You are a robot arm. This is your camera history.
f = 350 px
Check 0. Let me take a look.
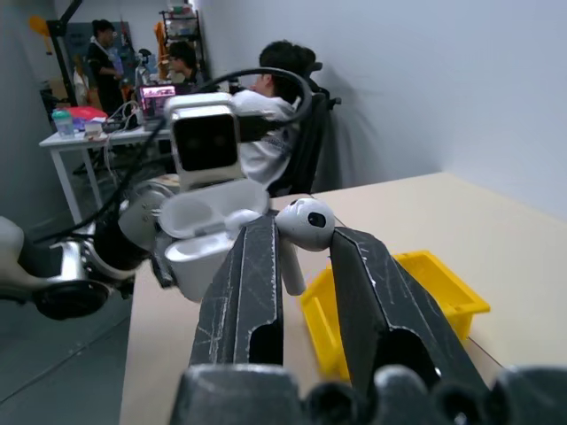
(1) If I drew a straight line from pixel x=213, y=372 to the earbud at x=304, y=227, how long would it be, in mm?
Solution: It comes to 55 mm.
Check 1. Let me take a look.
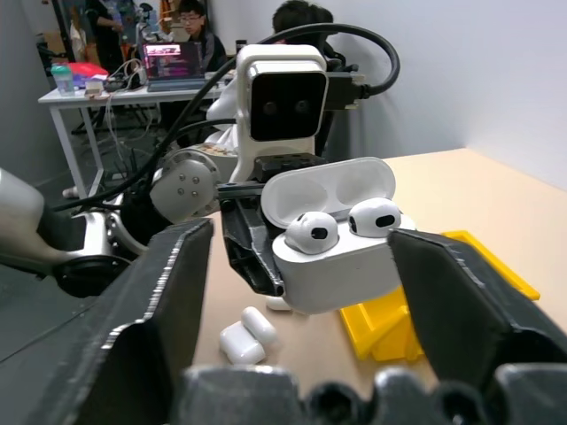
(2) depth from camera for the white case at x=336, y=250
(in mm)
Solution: It's 119 mm away.
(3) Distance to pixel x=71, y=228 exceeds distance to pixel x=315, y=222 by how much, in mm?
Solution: Depth difference is 194 mm.
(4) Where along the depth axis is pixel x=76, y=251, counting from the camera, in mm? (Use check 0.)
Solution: Pixel x=76, y=251 sits about 355 mm away.
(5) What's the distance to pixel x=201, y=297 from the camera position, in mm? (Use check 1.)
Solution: I'd estimate 87 mm.
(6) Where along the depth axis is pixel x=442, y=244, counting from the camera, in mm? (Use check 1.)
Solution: It's 79 mm away.
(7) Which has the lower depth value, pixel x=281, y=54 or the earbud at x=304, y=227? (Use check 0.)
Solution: The earbud at x=304, y=227.
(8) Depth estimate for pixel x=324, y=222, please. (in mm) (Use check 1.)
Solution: It's 118 mm away.
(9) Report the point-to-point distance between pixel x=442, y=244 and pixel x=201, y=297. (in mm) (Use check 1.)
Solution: Roughly 59 mm.
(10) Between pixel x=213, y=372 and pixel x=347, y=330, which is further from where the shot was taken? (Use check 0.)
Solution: That's pixel x=347, y=330.
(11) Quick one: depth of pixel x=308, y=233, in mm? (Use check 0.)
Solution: It's about 97 mm away.
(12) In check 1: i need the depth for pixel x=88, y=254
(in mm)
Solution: Pixel x=88, y=254 sits about 306 mm away.
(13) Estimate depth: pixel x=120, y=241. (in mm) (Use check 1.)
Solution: 313 mm or so.
